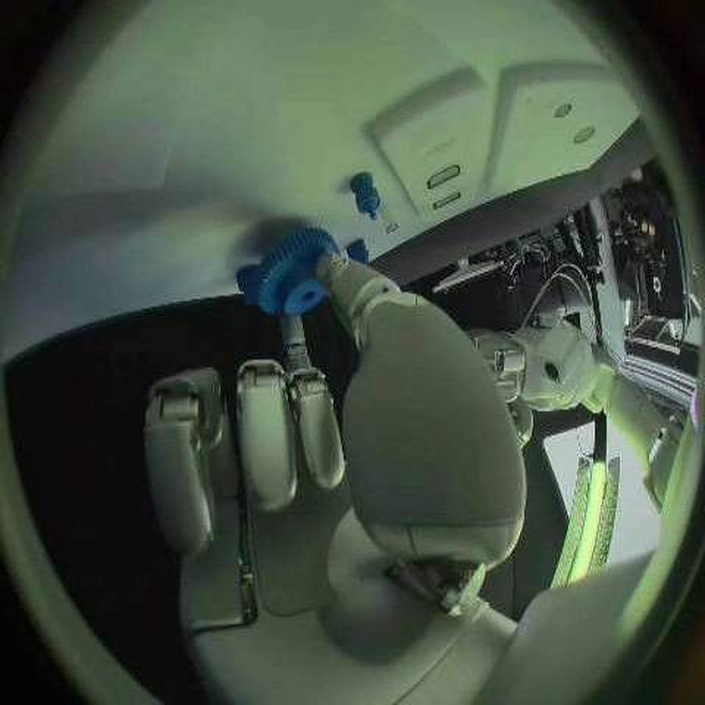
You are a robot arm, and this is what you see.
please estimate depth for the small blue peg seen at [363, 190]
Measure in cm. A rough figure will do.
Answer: It's about 10 cm away.
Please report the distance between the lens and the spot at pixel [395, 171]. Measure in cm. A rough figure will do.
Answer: Depth: 9 cm.
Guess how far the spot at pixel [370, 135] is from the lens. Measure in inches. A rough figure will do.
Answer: Its depth is about 3 in.
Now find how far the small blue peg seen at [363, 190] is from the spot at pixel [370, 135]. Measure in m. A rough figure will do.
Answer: Around 0.03 m, point to point.
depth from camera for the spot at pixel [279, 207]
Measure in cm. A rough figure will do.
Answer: It's roughly 10 cm from the lens.
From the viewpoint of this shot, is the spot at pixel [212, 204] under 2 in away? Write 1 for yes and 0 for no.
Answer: 0
